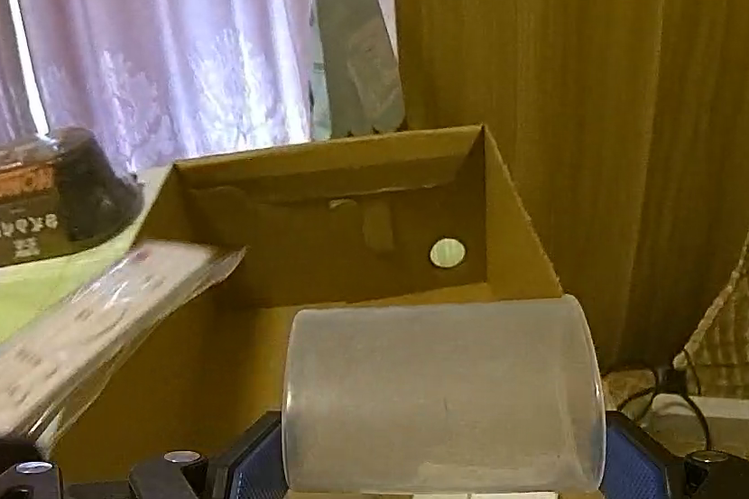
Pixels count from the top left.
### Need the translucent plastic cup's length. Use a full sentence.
From one end to the other, the translucent plastic cup is roughly 6.3 cm.

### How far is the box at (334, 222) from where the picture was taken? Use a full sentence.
The box at (334, 222) lies at roughly 45.2 cm from the camera.

